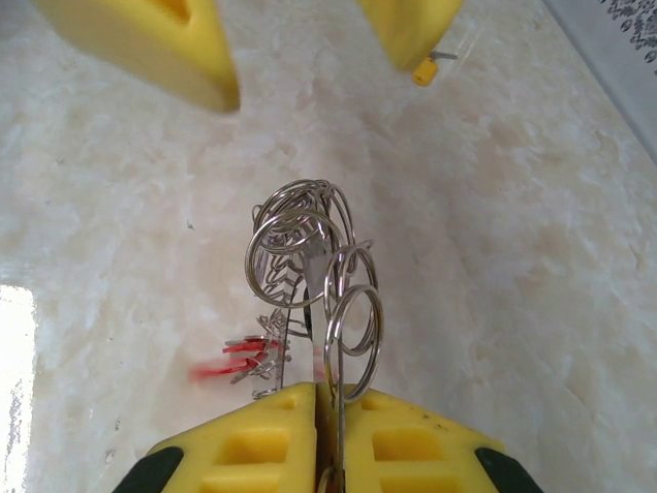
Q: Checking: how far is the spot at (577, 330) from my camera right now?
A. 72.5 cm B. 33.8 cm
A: B. 33.8 cm
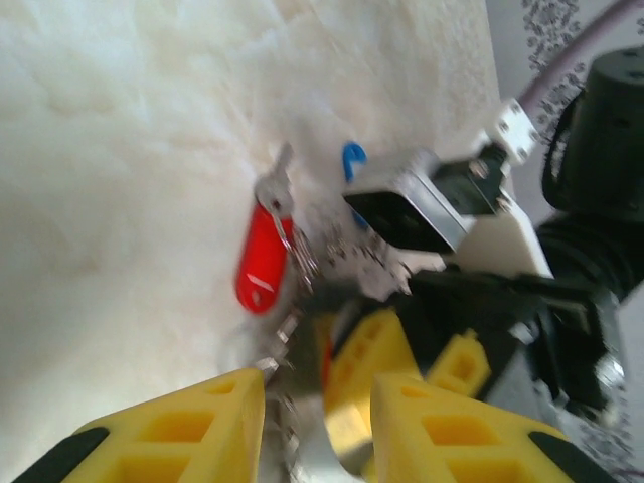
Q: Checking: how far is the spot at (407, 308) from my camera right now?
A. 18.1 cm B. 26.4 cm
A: A. 18.1 cm
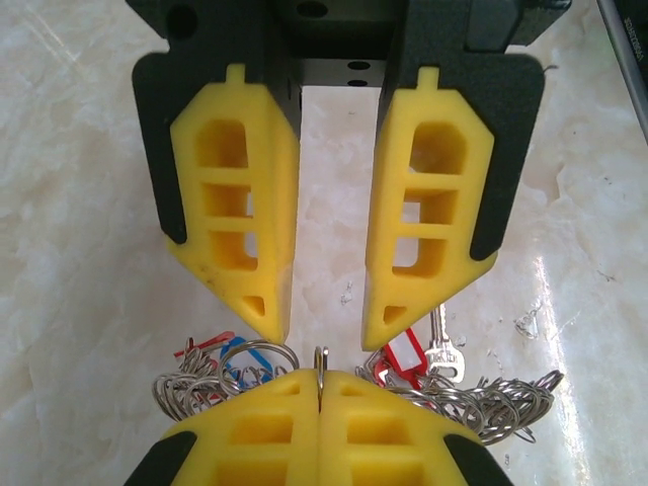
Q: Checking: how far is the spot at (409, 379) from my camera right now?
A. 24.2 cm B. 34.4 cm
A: A. 24.2 cm
